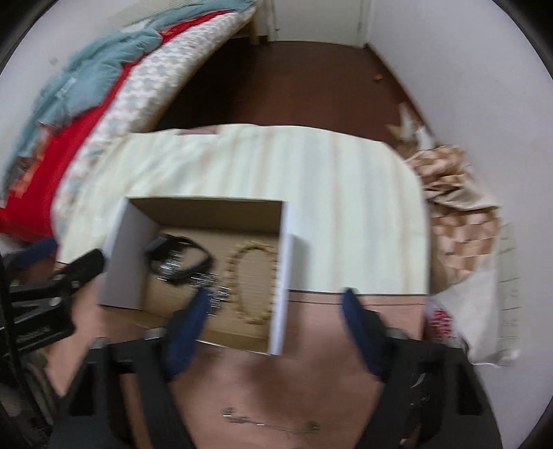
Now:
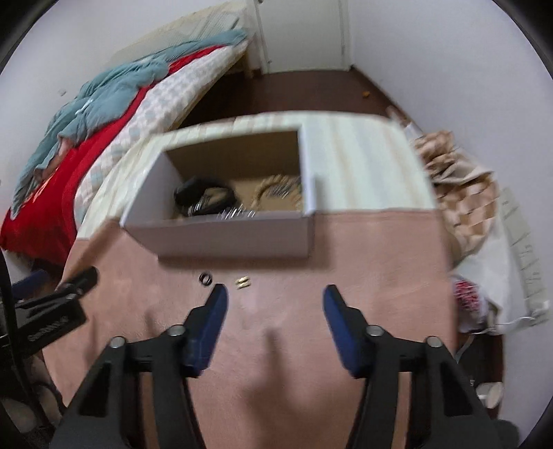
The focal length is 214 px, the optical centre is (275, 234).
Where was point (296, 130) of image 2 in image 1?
[280, 202]
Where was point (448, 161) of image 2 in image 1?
[456, 185]
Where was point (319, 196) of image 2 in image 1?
[298, 271]
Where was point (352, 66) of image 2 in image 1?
[366, 44]
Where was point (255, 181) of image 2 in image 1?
[233, 236]
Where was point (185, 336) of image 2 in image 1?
on the gripper
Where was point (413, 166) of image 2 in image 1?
[416, 228]
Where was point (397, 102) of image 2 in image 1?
[411, 93]
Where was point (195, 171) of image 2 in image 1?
[167, 218]
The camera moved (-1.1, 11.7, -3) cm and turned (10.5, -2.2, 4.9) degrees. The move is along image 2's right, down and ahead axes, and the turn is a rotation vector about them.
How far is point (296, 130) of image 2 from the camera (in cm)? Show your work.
Same point in image 1: (280, 202)
Lens distortion: too large to triangulate
Depth: about 20.8 cm
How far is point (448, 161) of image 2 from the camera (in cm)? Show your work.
Same point in image 1: (456, 185)
Lens distortion: too large to triangulate
Depth: about 45.8 cm
